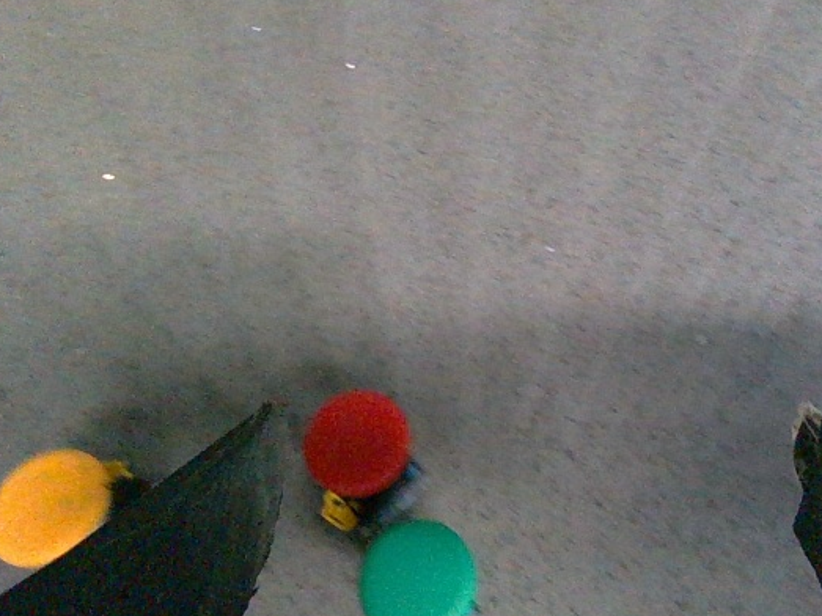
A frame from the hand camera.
Q: A cursor meant for the red button at (359, 443) was placed on the yellow button at (49, 506) by mistake. Which direction, as seen in this photo, corrects it: left or right?
A: right
Q: Interpolating halfway from the yellow button at (49, 506) toward the red button at (359, 443), is the new point to the left or right of where you started?
A: right
